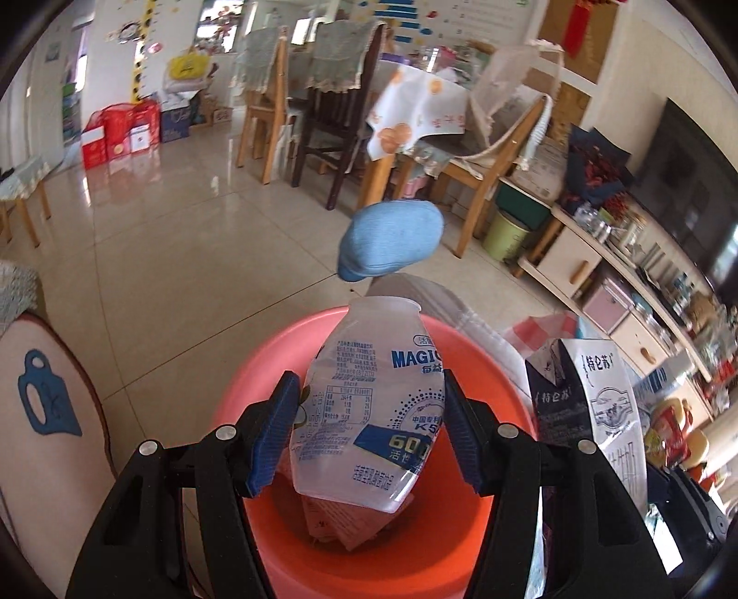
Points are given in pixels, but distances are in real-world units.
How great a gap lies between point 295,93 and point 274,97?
13.8 centimetres

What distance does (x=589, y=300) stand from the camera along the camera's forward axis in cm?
109.0

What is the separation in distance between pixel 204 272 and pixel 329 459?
38.69 inches

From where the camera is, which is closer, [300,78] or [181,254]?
[181,254]

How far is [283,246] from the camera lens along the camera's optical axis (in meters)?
1.068

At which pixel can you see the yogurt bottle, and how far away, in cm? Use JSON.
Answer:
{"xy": [369, 406], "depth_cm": 9.9}

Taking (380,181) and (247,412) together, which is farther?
(380,181)

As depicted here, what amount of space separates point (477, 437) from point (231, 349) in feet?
2.511

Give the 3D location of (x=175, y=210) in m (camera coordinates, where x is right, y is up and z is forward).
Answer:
(-0.937, 0.455, 1.075)

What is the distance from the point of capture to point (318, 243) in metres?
1.129

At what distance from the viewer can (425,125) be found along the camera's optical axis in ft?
3.246

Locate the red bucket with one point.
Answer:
(401, 553)

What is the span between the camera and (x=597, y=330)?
3.606 feet

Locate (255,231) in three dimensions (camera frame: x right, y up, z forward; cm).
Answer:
(-48.5, 31.0, 109.7)

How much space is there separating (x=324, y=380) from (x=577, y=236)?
4.644 feet

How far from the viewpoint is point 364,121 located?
1.005m

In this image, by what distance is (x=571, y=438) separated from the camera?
0.270ft

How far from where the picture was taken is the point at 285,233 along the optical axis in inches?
44.32

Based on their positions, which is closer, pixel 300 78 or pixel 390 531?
pixel 390 531
